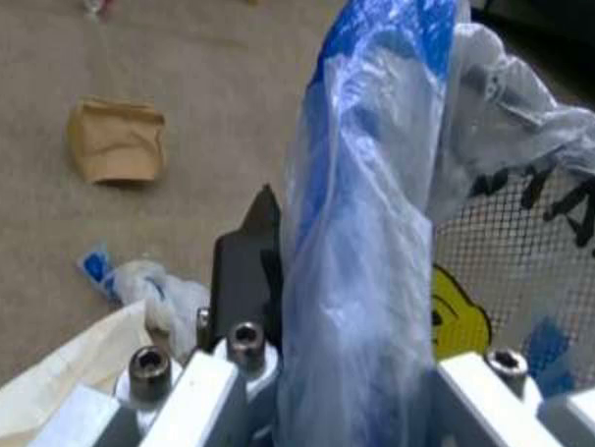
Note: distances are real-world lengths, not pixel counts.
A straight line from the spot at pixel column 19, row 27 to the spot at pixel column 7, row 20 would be 31 mm long.
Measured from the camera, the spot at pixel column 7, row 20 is 975 mm away.
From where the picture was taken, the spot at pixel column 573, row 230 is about 198 mm away.
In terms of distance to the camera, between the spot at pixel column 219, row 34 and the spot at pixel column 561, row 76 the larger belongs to the spot at pixel column 561, row 76.
